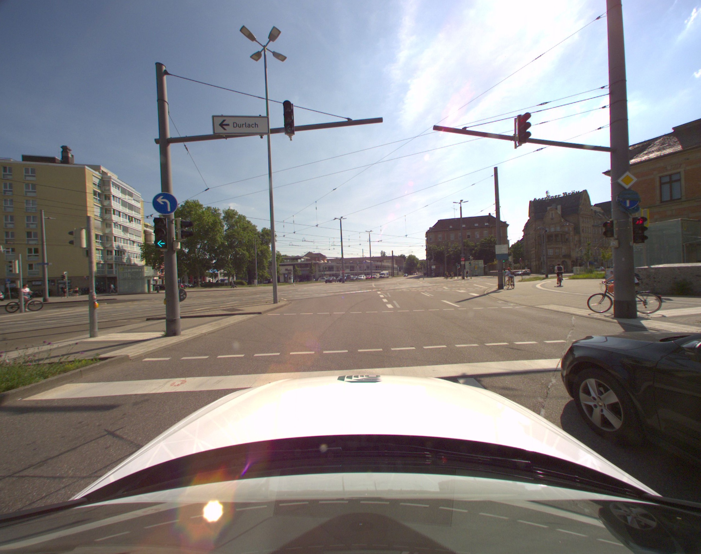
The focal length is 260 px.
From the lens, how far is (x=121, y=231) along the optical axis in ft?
180

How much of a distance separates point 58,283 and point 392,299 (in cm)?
6155

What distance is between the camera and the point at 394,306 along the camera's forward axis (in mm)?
13318

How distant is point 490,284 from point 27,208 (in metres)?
74.1

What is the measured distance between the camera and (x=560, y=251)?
77.9 metres

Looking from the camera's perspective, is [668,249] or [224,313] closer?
[224,313]

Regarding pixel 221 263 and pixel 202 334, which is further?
pixel 221 263

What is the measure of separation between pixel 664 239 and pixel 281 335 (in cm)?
2565

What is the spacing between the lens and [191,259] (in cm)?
5862

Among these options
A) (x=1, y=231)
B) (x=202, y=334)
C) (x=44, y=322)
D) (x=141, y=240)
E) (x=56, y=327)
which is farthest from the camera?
(x=141, y=240)

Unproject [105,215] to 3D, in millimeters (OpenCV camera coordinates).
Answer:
(-49037, -11599, 51497)

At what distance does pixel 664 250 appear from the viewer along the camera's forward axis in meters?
17.8

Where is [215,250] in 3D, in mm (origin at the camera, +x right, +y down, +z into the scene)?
(-31897, -5682, 59637)

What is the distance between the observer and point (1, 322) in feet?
40.2

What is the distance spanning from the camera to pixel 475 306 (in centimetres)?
1235

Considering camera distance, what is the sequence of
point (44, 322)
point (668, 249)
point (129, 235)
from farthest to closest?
point (129, 235), point (668, 249), point (44, 322)

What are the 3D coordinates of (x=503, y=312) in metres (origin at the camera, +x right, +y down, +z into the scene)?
(5.84, 1.46, 10.36)

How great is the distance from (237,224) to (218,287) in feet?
64.2

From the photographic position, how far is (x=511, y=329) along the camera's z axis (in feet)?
23.5

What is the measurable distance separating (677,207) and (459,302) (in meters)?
25.3

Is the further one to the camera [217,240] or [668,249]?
[217,240]

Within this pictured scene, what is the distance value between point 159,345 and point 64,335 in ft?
17.3

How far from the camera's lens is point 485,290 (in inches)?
867
